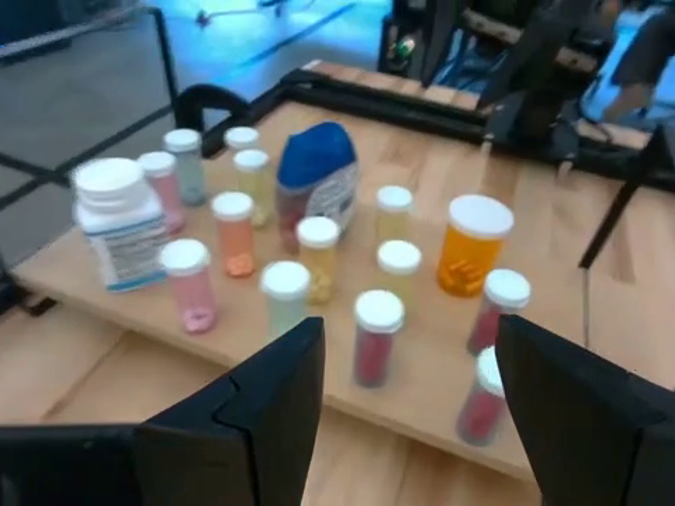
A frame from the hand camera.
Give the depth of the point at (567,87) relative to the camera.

14.6 in

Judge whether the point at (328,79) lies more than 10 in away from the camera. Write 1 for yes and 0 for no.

1

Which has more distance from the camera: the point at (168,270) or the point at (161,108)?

The point at (161,108)

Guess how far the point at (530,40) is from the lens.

13.0 in

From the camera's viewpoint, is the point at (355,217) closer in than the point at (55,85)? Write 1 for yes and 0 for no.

1

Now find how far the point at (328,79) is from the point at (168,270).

21.4 in

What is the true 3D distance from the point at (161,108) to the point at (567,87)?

96.3 in

